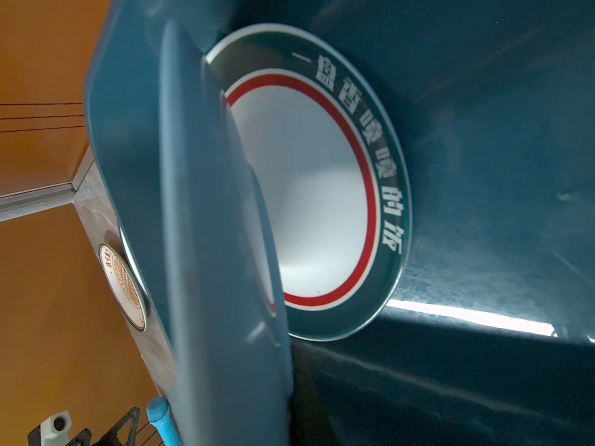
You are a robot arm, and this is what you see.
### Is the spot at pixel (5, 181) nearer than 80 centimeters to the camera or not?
Yes.

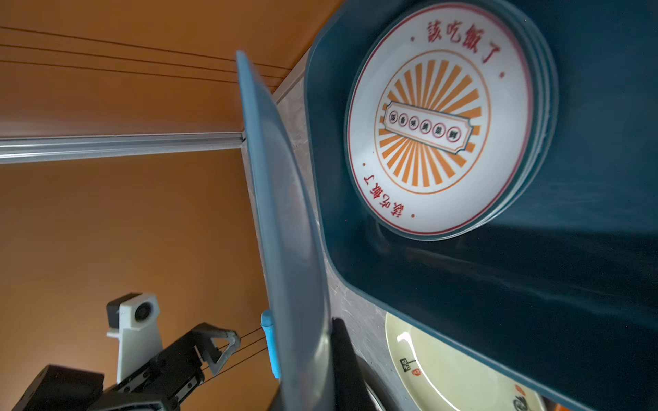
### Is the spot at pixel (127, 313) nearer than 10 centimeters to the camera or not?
No.

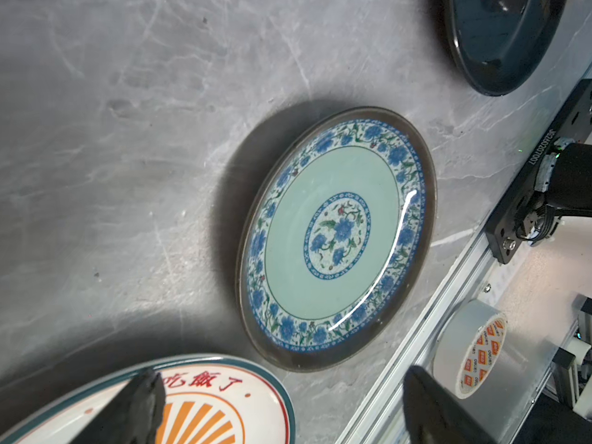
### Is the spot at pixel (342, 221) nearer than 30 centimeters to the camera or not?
Yes.

